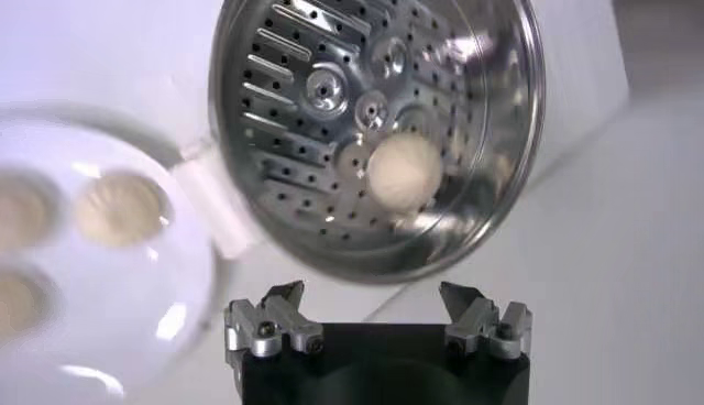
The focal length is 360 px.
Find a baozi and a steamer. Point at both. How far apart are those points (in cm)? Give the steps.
Baozi: pixel (403, 172), depth: about 32.9 cm
Steamer: pixel (374, 121), depth: about 35.3 cm
Difference across the image: about 5.7 cm
Depth difference = 35.3 - 32.9 = 2.4 cm
Straight-line distance = sqrt(difference across the image^2 + depth difference^2) = sqrt(5.7^2 + 2.4^2) = 6.2 cm
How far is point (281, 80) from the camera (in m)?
0.315
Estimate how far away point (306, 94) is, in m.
0.326
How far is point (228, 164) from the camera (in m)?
0.254
